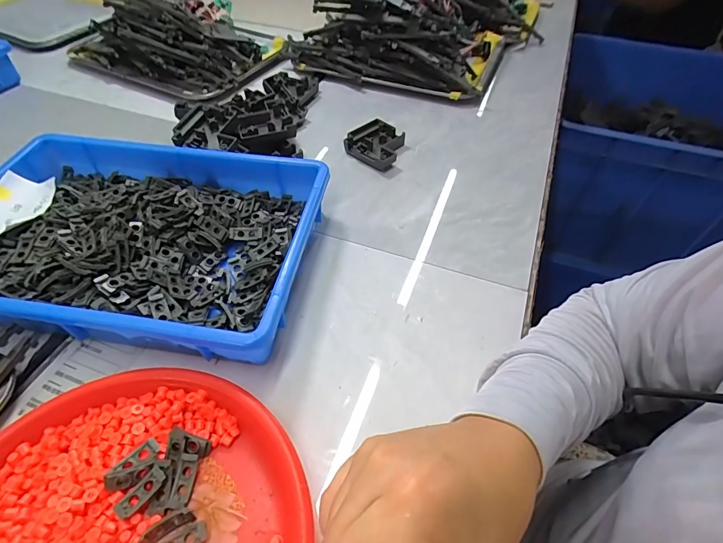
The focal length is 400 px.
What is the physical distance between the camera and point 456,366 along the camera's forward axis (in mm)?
362

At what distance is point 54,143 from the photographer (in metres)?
0.492

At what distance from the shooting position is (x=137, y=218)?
0.433 metres

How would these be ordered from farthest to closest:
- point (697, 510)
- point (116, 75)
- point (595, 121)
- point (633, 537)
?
point (595, 121), point (116, 75), point (633, 537), point (697, 510)

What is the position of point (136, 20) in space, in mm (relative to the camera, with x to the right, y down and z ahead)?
(-369, -412, 660)

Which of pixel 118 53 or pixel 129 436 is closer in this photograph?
pixel 129 436

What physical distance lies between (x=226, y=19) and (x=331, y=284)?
60.8 centimetres

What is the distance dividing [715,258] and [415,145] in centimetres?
41.7

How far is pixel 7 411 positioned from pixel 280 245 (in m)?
0.270

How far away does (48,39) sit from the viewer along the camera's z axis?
791mm

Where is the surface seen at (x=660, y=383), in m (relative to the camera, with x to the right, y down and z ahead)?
(0.198, 0.074, 0.266)

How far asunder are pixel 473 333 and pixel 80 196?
0.462m

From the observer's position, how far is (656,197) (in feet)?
2.831

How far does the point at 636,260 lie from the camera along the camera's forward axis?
0.949 m

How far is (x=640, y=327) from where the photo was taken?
0.882ft

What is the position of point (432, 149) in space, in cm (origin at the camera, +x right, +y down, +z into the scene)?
(10.5, -17.9, 58.9)

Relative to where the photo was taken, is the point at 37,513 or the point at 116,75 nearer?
the point at 37,513

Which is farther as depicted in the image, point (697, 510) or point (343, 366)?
point (343, 366)

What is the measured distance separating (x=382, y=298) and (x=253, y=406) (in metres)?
0.164

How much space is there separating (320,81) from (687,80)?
1.016 meters

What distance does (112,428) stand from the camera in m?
0.310

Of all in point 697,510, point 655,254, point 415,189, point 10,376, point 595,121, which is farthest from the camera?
point 595,121

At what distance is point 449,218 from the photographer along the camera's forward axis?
489mm
